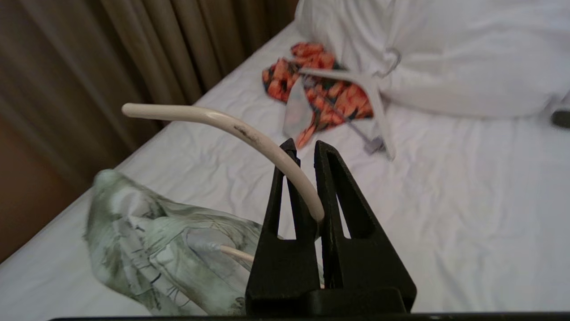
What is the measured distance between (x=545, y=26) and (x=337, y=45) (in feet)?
1.663

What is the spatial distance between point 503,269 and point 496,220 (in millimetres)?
107

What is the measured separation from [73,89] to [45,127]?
0.634 feet

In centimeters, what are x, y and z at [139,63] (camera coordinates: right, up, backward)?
(-67.5, 44.5, -132.4)

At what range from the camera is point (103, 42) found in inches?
48.86

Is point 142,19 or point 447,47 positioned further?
point 142,19

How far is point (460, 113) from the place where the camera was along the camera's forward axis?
0.789 m

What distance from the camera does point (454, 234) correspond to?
1.910 ft

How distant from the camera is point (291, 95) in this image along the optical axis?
88.7 cm

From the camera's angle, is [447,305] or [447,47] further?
[447,47]

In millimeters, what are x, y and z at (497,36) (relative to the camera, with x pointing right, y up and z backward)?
(486, 284, -655)

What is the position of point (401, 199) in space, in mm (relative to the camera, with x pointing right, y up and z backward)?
(263, -89, -651)

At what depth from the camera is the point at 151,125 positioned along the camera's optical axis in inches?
58.78

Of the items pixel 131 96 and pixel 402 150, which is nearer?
pixel 402 150

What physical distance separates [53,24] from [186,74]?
1.781ft

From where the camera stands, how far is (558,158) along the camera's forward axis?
0.675m

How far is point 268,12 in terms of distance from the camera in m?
1.703

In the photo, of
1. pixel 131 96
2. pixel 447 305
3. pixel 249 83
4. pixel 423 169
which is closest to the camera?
pixel 447 305

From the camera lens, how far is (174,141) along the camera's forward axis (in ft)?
2.808

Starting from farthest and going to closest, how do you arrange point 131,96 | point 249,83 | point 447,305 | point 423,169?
point 131,96
point 249,83
point 423,169
point 447,305

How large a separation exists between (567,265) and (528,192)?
163mm

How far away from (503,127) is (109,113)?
4.965ft

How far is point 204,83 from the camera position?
1565mm
